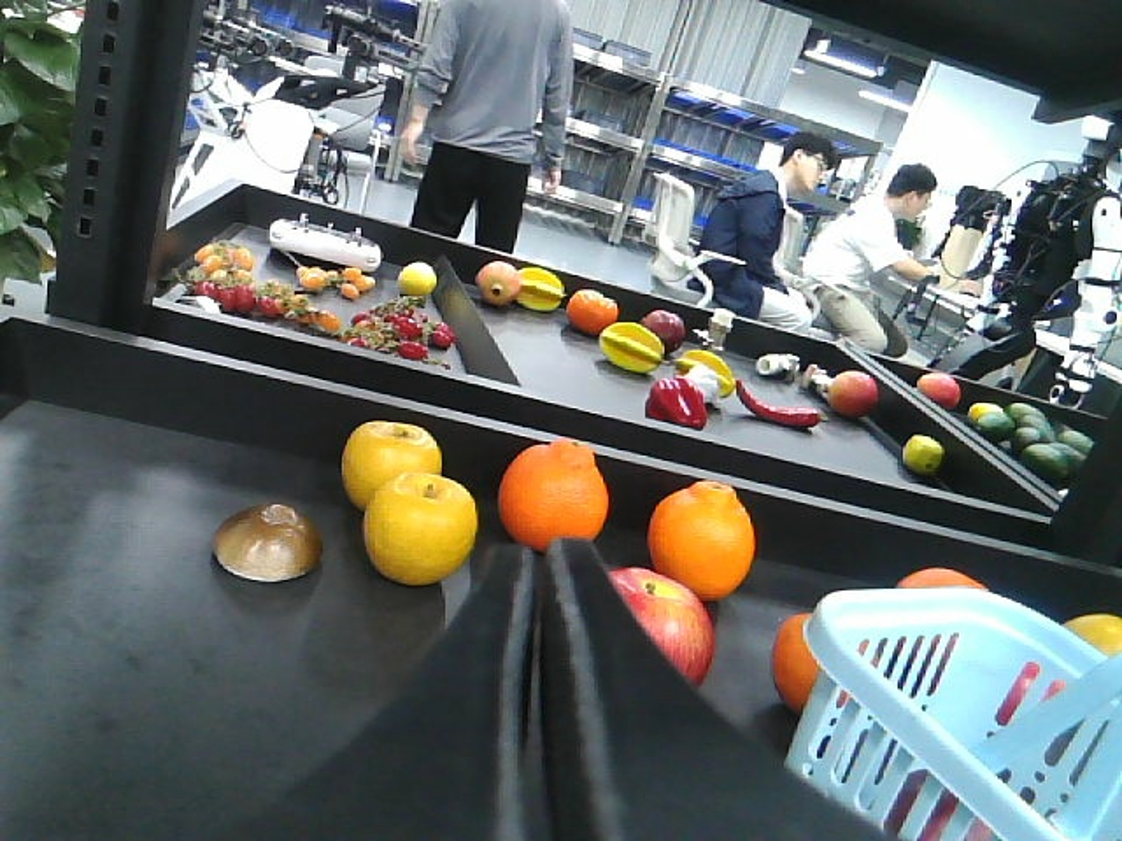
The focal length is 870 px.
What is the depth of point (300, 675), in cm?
50.9
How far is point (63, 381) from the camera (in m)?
0.72
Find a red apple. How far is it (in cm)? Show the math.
Location: (661, 617)
Edge pixels: (636, 567), (710, 665)
Size in pixels = sqrt((710 - 636)**2 + (665 - 567)**2) = 123 px
True size ~ 7.7 cm
Depth = focal length * true size / size in pixels = 870 * 7.7 / 123 = 54.5 cm
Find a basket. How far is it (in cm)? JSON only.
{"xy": [910, 703], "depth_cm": 39.4}
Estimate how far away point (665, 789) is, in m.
0.06
